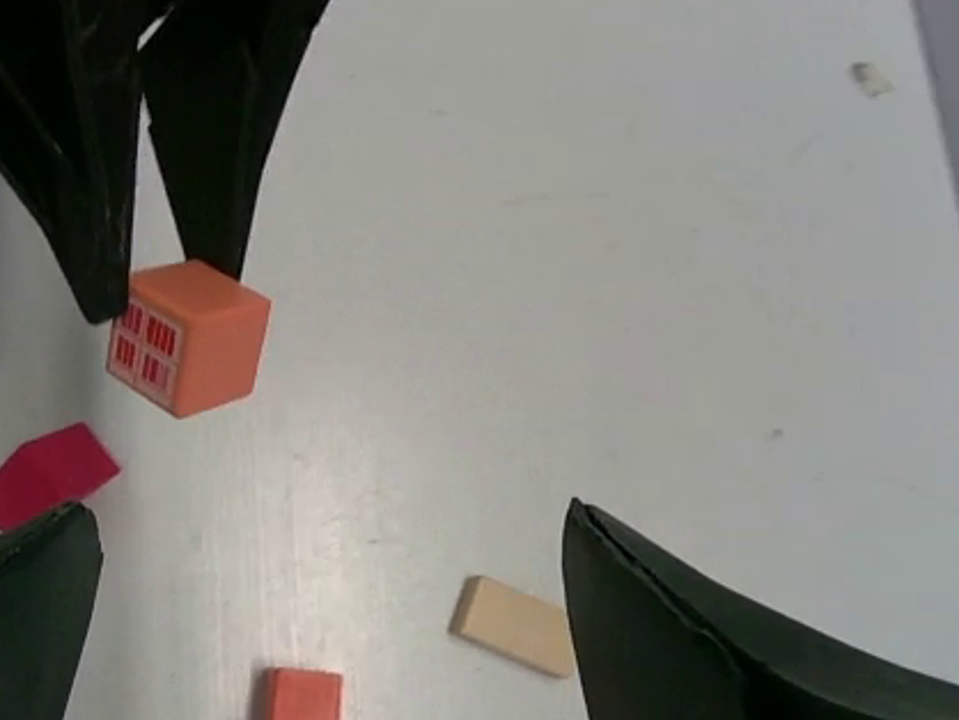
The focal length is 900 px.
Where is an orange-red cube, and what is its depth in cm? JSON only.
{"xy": [186, 342], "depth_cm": 22.7}
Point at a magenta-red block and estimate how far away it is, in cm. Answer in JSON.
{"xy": [63, 466], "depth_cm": 38.8}
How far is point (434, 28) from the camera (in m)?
0.52
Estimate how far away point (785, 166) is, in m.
0.56
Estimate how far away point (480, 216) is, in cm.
49.3
